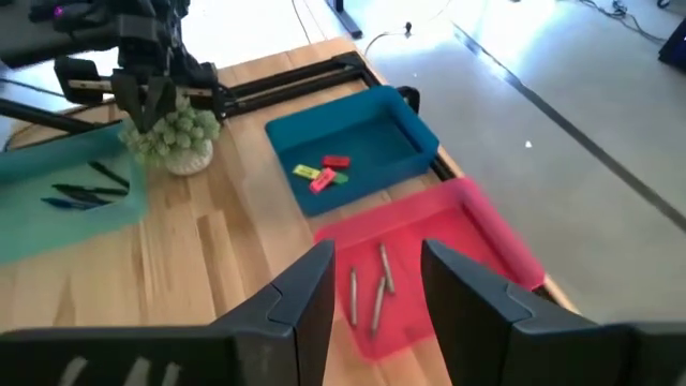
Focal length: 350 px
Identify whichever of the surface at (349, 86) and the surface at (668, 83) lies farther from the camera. the surface at (668, 83)
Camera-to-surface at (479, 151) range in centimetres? 186.4 cm
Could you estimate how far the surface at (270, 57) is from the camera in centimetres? 83.7 cm
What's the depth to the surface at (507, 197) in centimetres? 168.1 cm
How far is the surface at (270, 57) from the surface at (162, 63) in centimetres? 40.9 cm
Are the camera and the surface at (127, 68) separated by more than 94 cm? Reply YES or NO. NO
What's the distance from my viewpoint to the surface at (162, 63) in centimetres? 46.3 cm
